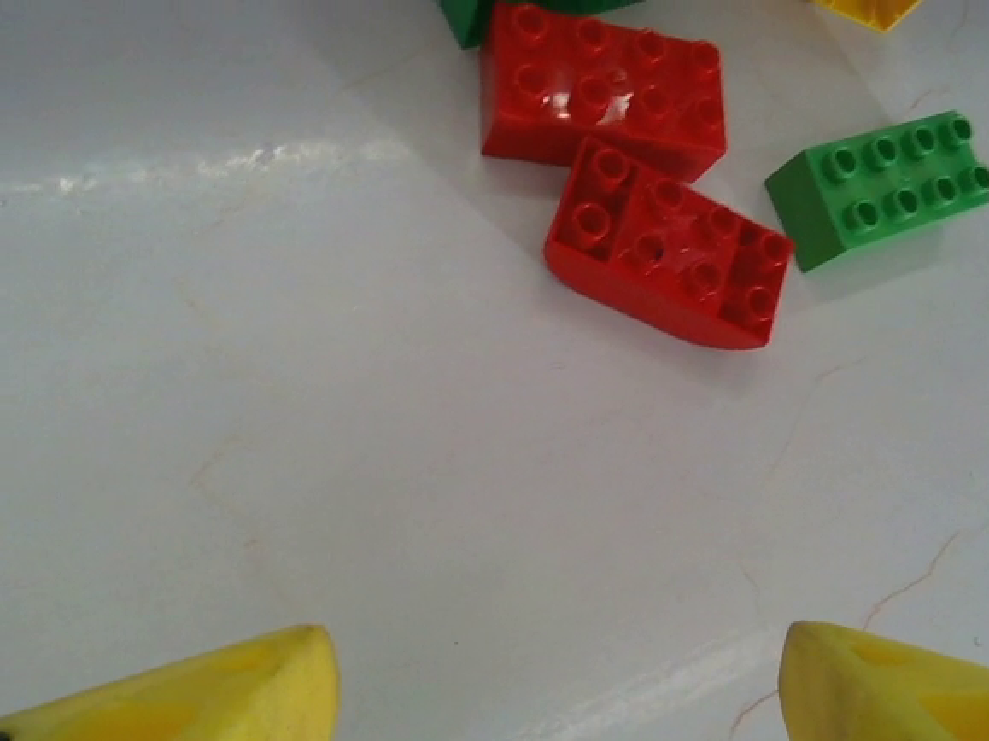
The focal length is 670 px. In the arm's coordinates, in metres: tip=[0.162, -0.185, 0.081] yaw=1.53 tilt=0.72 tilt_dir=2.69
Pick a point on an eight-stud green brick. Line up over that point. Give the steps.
Eight-stud green brick: at (863, 188)
Spot straight below the gripper: (462, 613)
Gap right in the image ≈ 0.110 m
Gap up in the image ≈ 0.115 m
Image right, in the arm's axes = (cos(yaw), sin(yaw)) = (cos(1.53), sin(1.53)) = (0.041, 0.999)
Image up, in the arm's axes = (-sin(yaw), cos(yaw)) = (-0.999, 0.041)
Move = gap right × image right + gap up × image up = 0.110 × (0.041, 0.999) + 0.115 × (-0.999, 0.041) = (-0.110, 0.115) m
Goal = tip + move = (0.162, -0.185) + (-0.110, 0.115) = (0.052, -0.070) m
Length of the move = √((-0.110)² + 0.115²) = 0.159 m
Lined up already (within 0.02 m)? 0.159 ≥ 0.02, so no
